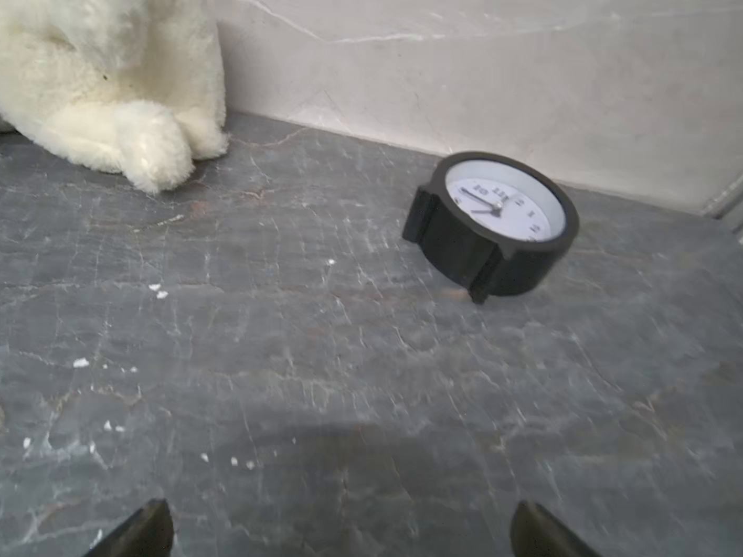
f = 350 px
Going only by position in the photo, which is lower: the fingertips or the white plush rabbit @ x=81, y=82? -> The fingertips
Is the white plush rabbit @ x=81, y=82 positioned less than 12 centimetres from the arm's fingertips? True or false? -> False
